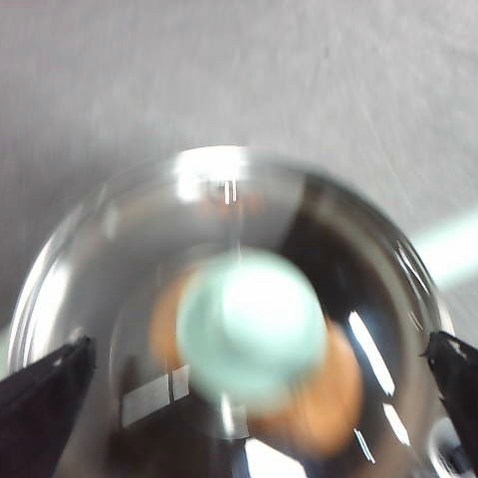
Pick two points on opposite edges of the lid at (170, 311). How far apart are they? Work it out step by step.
Physical size ≈ 15.7 cm
Edges: (15, 310), (439, 313)
Size in the image = √((439 − 15)² + (313 − 310)²) = 424 px
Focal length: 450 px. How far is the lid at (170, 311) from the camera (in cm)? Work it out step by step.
Distance = focal length × physical size / size in the image = 450 × 15.7 / 424 = 16.7 cm
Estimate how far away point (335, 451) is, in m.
0.16
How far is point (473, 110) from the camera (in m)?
0.42
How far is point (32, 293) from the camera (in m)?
0.16
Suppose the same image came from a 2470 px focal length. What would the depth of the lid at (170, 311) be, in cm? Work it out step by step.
Distance = focal length × physical size / size in the image = 2470 × 15.7 / 424 = 91.5 cm
